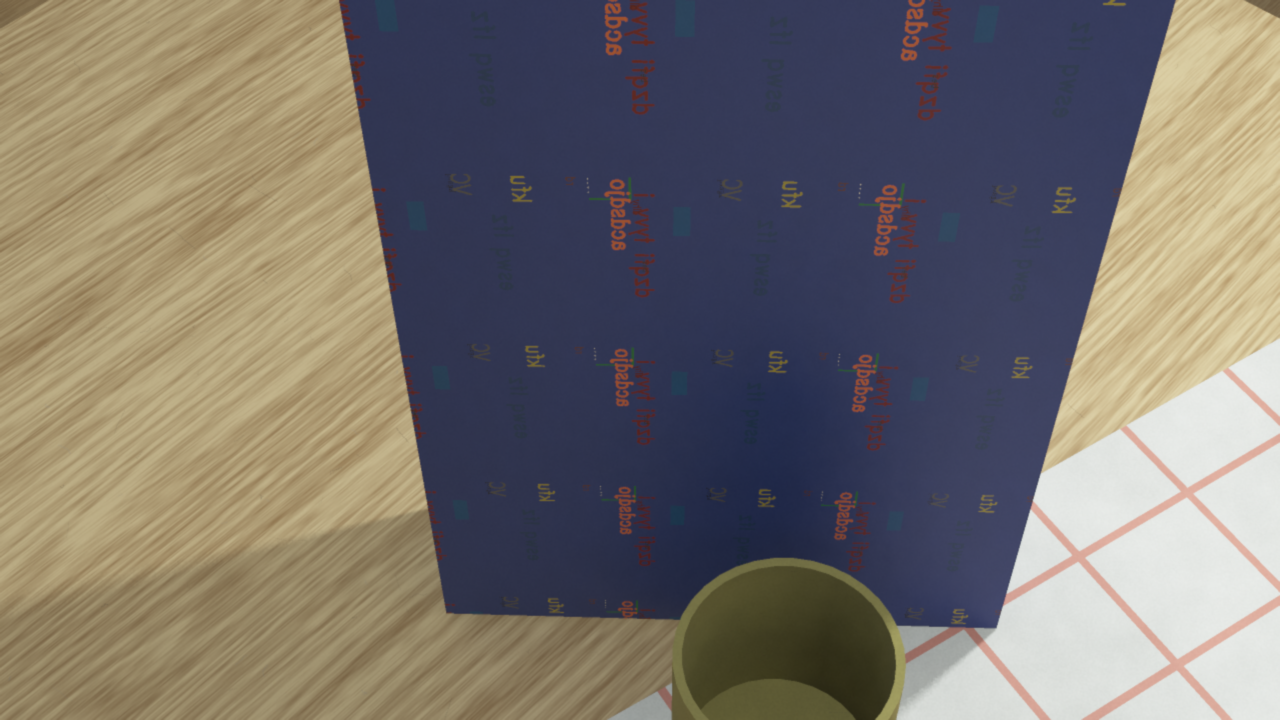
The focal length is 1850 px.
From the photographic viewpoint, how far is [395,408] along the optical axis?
0.739 m

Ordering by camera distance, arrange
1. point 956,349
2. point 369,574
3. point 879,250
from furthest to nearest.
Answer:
1. point 369,574
2. point 956,349
3. point 879,250

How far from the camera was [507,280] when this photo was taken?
1.734 ft

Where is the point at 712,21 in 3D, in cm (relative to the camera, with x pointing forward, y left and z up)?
(45.0, -1.8, 8.2)

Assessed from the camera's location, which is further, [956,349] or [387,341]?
[387,341]

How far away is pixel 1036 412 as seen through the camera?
56.9 cm

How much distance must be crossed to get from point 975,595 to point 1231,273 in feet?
0.712

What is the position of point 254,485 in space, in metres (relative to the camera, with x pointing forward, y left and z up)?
(0.717, 0.149, -0.049)

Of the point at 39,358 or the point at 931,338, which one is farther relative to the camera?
the point at 39,358

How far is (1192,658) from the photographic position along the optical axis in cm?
66.4

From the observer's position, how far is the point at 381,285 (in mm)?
779

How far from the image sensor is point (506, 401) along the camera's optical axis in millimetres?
574

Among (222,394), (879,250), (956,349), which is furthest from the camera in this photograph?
(222,394)

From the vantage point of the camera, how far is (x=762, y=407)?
57.2 cm

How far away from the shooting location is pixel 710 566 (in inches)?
25.40

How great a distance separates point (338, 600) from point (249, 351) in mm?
127

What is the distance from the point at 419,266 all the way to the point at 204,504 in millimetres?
229

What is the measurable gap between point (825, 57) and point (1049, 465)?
30.8 cm

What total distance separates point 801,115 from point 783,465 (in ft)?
0.511

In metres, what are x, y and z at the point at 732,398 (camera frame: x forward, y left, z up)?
(0.569, -0.028, -0.012)

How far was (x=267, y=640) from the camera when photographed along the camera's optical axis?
675 mm

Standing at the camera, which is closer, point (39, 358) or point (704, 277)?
point (704, 277)

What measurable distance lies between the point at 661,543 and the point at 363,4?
249 mm
